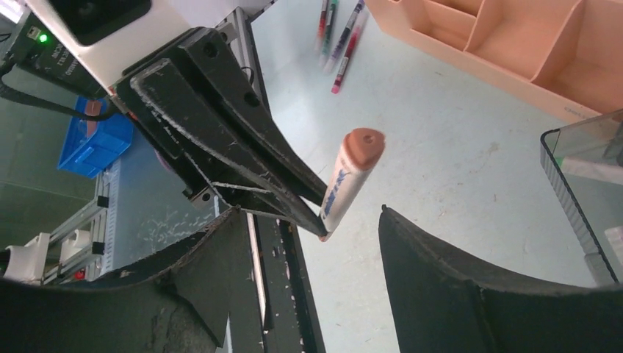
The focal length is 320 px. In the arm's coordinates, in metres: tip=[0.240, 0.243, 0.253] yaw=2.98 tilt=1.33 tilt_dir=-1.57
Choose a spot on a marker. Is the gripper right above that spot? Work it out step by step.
Marker: pixel (362, 147)
Going straight down, the gripper lands at: (323, 217)
Offset right in the image ≈ 0.046 m
Offset up in the image ≈ 0.002 m
Image right, in the arm's axes = (cos(yaw), sin(yaw)) = (cos(2.98), sin(2.98)) = (-0.987, 0.161)
Image up, in the arm's axes = (-sin(yaw), cos(yaw)) = (-0.161, -0.987)
Move = offset right · image right + offset up · image up = 0.046 · (-0.987, 0.161) + 0.002 · (-0.161, -0.987) = (-0.046, 0.005) m
Target = tip + move = (0.240, 0.243) + (-0.046, 0.005) = (0.194, 0.248) m
Distance to move = √((-0.046)² + 0.005²) = 0.046 m
Lined up (within 0.02 m)? 0.046 ≥ 0.02, so no
